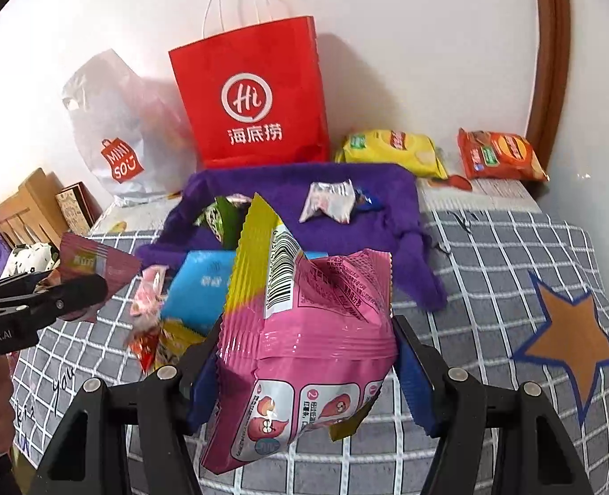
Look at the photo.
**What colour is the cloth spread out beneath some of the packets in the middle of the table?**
Purple

**Which one is farther, camera-wise: the surface at 307,96 or the pink-and-yellow snack bag @ 307,329?**
the surface at 307,96

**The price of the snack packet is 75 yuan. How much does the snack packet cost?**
75 yuan

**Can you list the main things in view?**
Snack packets, shopping bags, purple cloth, checked tablecloth, gripper

**Is the surface at 400,210 more in the foreground than the surface at 243,183? Answer yes or no.**
yes

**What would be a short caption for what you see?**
Gripper holding a snack above a table

**Can you tell how far the surface at 404,89 is from the camera?**
roughly 16.9in

